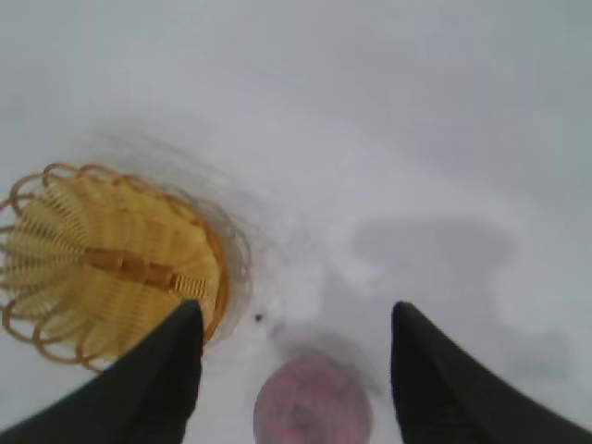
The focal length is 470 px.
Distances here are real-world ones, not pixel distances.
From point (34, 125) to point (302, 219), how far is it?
223 millimetres

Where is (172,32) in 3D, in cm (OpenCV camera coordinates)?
(-9.2, -13.1, 34.9)

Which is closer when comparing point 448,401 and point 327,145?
point 448,401

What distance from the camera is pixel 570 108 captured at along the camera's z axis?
0.900ft

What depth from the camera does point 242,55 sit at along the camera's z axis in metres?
0.33

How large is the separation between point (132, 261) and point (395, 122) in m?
0.19

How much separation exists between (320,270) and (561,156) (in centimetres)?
15.1

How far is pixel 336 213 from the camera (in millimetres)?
292

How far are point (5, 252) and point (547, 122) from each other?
0.34 m

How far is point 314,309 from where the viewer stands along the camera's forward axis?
284 mm

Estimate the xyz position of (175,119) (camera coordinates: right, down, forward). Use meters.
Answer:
(-0.087, -0.065, 0.333)

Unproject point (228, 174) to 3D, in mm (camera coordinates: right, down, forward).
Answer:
(-47, -25, 315)

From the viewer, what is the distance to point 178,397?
100mm

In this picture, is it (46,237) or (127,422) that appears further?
(46,237)

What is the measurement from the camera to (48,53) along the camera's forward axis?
0.37m

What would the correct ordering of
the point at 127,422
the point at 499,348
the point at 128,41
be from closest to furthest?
1. the point at 127,422
2. the point at 499,348
3. the point at 128,41

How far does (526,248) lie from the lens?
0.864 feet

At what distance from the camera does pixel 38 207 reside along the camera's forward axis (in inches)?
11.95

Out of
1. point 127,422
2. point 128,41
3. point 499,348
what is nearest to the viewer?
point 127,422

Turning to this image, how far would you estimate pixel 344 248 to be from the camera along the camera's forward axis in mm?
286

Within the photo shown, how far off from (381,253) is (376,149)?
2.57 inches

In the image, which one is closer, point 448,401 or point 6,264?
point 448,401

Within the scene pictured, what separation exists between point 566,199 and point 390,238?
0.10m
